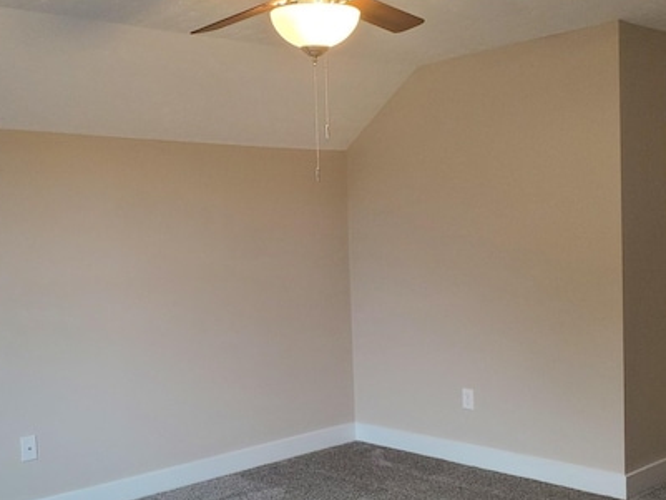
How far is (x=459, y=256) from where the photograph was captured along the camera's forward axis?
4488 mm

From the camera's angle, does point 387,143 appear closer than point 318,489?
No

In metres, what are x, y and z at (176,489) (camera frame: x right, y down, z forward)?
(-0.84, 1.28, 4.11)

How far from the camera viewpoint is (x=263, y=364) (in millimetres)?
4597

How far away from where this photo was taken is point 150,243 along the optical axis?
4.11m

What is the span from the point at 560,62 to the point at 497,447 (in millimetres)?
2062

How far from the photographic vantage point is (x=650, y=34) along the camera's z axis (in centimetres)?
398

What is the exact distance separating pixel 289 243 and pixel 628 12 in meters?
2.20

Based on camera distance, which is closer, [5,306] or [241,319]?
[5,306]

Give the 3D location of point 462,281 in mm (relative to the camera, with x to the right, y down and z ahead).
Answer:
(731, 181, 4476)

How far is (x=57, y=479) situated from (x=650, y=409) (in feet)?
9.72

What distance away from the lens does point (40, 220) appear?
370 centimetres

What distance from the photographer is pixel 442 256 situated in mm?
4574

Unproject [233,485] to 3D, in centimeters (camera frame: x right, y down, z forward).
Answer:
(-54, 127, 414)

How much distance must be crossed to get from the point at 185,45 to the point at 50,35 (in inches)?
25.5

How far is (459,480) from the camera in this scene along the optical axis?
4.16 metres

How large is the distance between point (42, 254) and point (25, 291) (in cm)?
19

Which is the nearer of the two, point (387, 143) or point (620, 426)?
point (620, 426)

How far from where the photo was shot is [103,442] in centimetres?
389

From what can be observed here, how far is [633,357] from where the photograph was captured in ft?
12.7

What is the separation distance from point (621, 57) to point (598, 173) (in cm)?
55
